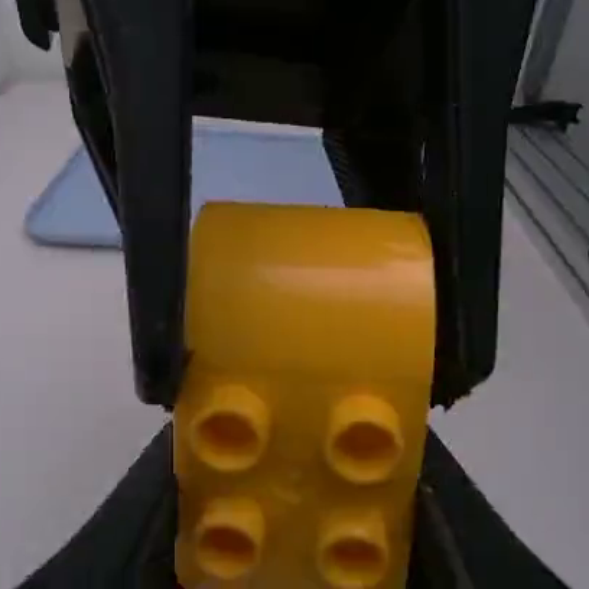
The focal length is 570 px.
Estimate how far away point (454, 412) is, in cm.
37.8
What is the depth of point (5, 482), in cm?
30.5
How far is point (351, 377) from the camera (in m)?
0.068
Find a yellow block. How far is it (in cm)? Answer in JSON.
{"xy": [308, 286], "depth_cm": 6.9}
